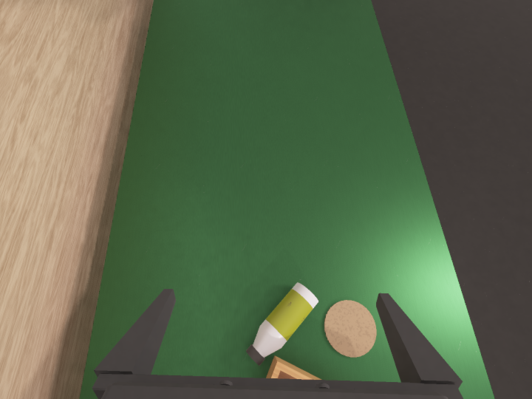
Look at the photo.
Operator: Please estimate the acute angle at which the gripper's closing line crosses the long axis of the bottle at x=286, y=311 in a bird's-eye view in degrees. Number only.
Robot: 48
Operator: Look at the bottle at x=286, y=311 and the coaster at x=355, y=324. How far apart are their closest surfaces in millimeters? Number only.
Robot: 29
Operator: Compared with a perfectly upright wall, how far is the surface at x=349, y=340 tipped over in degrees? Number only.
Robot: 90
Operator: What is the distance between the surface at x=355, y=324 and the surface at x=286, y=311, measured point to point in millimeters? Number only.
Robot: 132
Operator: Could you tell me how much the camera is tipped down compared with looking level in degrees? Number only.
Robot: 66
